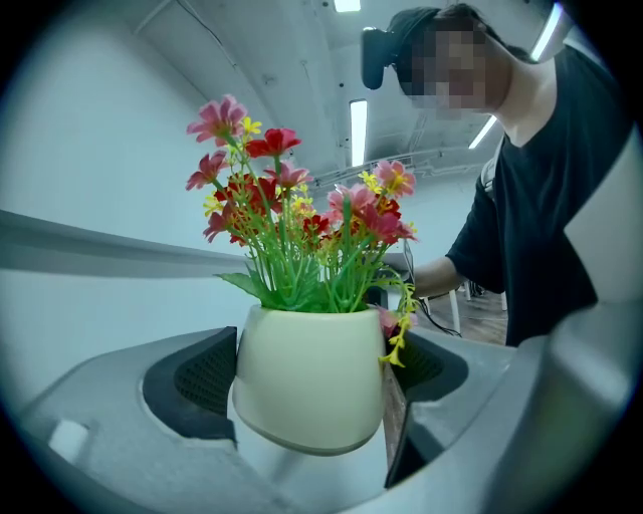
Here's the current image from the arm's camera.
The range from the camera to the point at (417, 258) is 3.10 metres.
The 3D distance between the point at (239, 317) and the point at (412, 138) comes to 4.24 metres.
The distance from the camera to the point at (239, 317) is 1.18 metres.
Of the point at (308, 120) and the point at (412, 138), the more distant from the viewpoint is the point at (412, 138).
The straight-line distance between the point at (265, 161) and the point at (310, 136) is 0.85 metres.
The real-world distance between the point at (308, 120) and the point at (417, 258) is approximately 3.43 metres.
